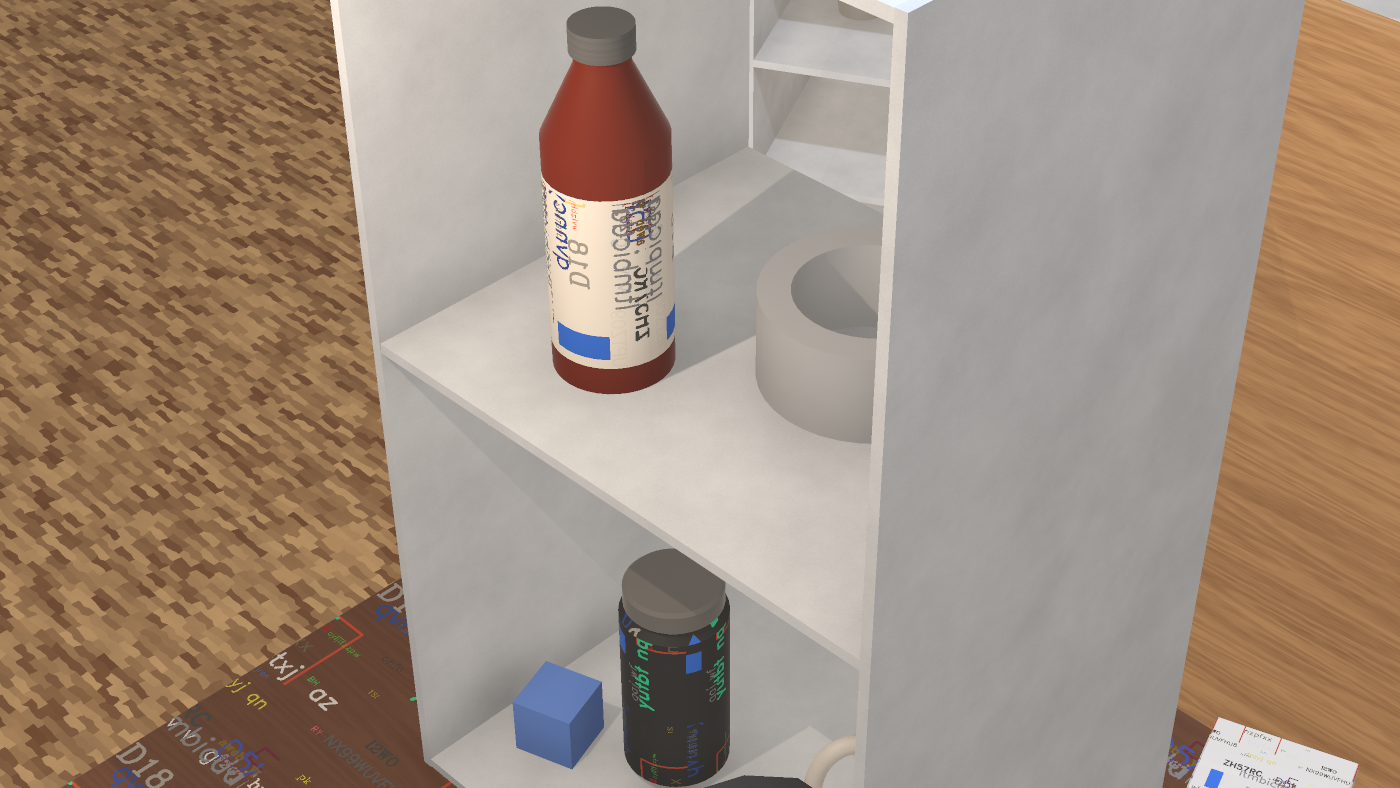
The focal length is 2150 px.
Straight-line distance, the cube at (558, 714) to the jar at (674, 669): 3.7in.
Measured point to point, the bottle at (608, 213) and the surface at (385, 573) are 57.7in apart.
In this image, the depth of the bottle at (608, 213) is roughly 37.6in.
